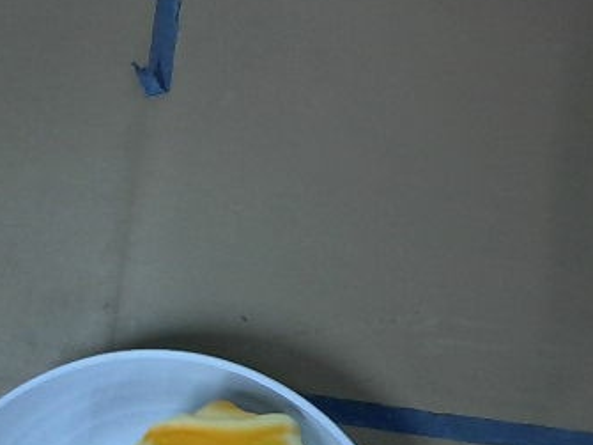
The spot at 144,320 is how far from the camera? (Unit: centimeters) 33.6 cm.
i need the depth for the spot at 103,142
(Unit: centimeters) 33.7 cm.
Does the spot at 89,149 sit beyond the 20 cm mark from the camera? Yes.
